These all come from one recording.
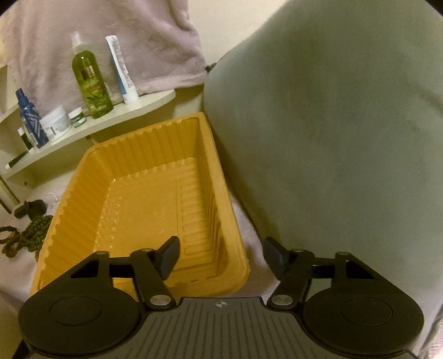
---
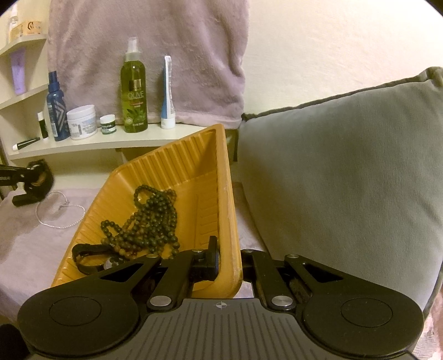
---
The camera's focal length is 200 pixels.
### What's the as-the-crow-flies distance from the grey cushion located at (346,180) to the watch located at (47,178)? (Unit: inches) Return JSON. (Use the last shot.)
{"result_in": 13.8}

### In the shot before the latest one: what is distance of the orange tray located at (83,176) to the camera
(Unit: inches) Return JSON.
{"result_in": 10.0}

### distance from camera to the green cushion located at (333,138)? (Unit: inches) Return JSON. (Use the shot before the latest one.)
{"result_in": 4.3}

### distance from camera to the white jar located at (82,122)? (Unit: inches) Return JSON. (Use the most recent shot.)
{"result_in": 12.2}

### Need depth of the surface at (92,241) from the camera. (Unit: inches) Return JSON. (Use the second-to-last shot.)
{"result_in": 9.0}

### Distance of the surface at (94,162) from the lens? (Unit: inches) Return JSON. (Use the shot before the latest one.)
{"result_in": 11.3}

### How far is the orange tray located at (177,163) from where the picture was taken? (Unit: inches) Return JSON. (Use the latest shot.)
{"result_in": 12.5}

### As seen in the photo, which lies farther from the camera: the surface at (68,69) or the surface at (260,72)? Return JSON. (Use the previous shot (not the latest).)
{"result": "surface at (68,69)"}

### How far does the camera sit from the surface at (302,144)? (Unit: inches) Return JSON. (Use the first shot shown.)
{"result_in": 5.1}

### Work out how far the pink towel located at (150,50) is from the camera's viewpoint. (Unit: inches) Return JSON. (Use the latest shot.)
{"result_in": 11.7}

